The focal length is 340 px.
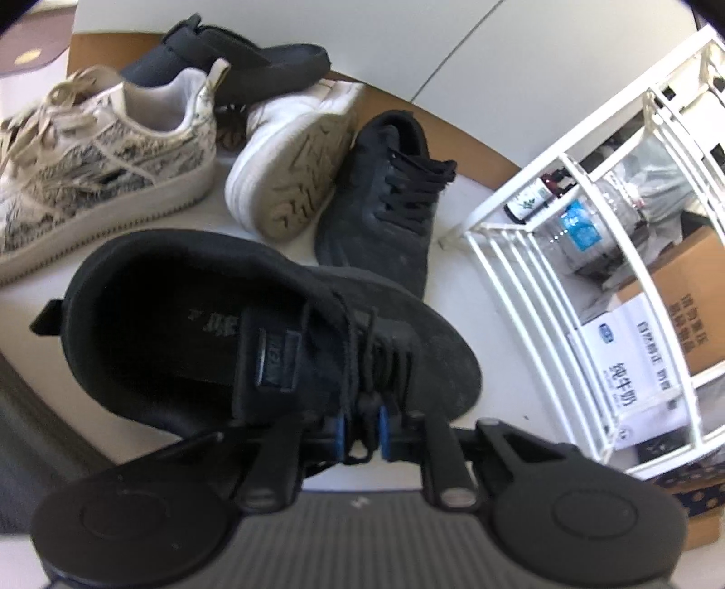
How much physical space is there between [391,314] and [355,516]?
14.4 centimetres

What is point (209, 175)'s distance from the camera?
0.25 meters

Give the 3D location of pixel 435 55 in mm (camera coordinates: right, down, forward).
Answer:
(107, -369, 348)

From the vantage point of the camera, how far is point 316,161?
0.27m

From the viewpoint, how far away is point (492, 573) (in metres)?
0.04

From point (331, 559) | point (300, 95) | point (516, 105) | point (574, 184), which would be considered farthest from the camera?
point (574, 184)

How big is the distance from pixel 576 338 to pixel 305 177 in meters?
0.52

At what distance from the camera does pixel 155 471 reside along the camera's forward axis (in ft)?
0.20

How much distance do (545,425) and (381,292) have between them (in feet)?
1.19

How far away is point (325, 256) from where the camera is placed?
295 millimetres

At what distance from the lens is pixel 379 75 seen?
0.37m

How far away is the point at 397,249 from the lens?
287mm

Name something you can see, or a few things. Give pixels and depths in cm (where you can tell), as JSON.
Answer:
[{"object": "beige patterned sneaker", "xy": [90, 168], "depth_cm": 15.3}, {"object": "black sneaker", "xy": [253, 326]}, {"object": "dark slip-on", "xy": [235, 64]}, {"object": "white sneaker", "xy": [289, 181], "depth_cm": 24.2}]

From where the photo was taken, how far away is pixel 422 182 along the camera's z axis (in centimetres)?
30.0

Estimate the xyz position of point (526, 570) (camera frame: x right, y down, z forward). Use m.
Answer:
(0.027, 0.040, 0.037)

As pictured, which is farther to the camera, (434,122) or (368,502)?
(434,122)

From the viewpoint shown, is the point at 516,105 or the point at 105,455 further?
the point at 516,105

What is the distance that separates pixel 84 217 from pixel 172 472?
0.22 m
